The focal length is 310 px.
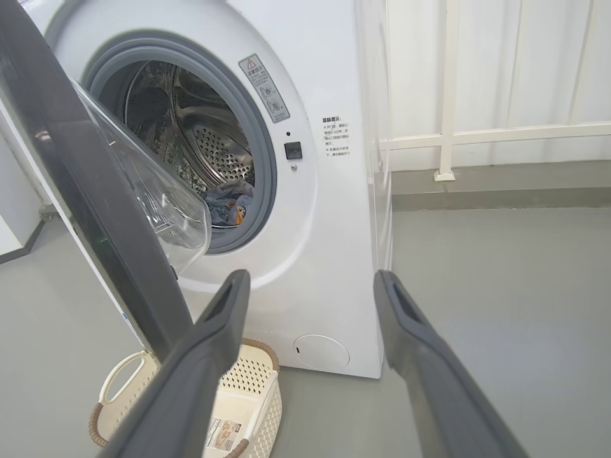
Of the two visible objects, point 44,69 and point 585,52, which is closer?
point 44,69

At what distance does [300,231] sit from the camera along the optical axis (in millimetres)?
451

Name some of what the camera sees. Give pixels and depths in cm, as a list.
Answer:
- drum (200, 140): 75.9 cm

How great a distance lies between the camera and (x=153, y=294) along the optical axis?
0.216 meters

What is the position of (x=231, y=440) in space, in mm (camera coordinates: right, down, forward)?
(-127, 362, 524)

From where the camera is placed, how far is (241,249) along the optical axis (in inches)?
20.03

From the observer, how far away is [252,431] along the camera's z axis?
394mm

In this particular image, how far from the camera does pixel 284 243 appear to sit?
474mm

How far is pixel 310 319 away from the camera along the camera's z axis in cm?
51.7

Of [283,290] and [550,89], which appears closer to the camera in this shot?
[283,290]

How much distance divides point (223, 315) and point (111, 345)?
0.896 meters

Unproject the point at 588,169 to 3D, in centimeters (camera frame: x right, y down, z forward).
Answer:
(96.6, -20.3, 104.3)

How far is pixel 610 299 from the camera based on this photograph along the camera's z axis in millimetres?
649

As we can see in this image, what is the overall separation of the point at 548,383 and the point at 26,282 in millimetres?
1641

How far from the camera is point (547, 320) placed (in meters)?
0.633

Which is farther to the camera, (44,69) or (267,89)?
(267,89)

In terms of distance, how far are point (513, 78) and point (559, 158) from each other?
14.26 inches

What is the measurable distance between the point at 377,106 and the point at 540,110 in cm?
89.4
